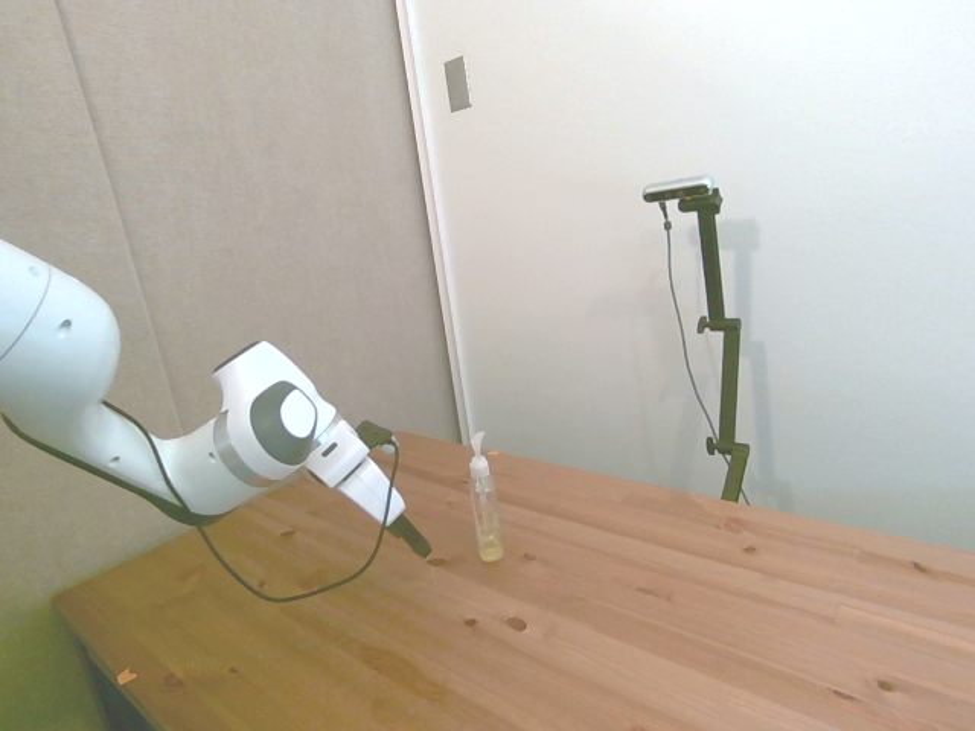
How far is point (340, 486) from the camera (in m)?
0.700
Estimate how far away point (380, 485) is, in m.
0.707
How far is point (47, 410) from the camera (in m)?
0.479
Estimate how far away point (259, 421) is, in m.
0.613
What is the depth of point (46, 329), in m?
0.442
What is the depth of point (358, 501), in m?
0.697
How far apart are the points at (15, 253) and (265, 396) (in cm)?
25.2
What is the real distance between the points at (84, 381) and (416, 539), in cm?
43.9
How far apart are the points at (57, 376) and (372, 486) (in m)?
0.338
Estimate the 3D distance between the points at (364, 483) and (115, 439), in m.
0.255
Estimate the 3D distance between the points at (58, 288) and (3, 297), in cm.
4.0
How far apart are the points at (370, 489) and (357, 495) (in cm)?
1.7
